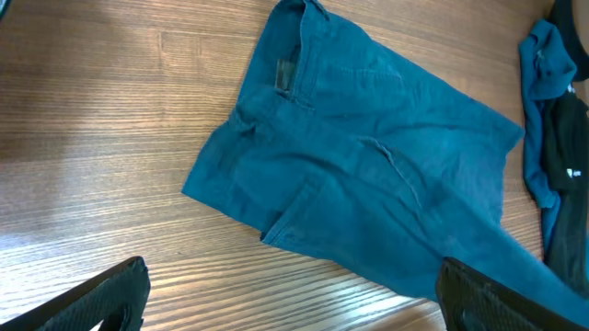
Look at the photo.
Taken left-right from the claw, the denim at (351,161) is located 6.8 centimetres right.
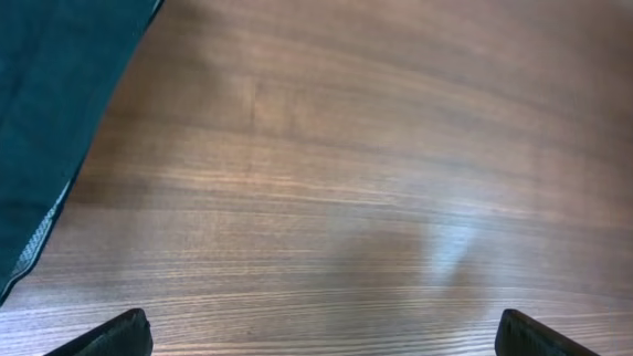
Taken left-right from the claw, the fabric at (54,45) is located 13.3 centimetres left.
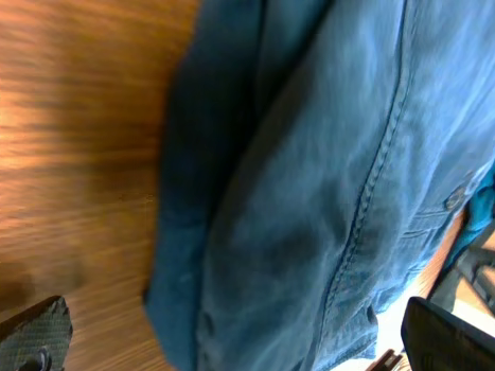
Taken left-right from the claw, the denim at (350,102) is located 4.5 centimetres right.
